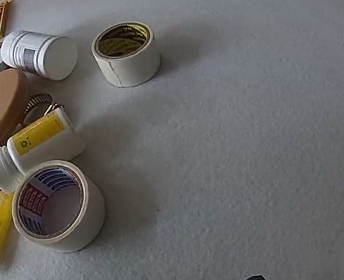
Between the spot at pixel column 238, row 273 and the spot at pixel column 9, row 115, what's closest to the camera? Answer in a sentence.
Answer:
The closer one is the spot at pixel column 238, row 273.
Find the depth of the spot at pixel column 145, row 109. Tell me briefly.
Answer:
209 mm from the camera.
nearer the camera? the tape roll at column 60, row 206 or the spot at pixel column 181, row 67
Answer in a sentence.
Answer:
The tape roll at column 60, row 206 is closer.
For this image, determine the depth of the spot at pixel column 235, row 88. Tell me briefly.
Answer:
Looks like 209 mm.
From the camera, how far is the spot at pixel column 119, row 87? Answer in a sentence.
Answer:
I'd estimate 223 mm.
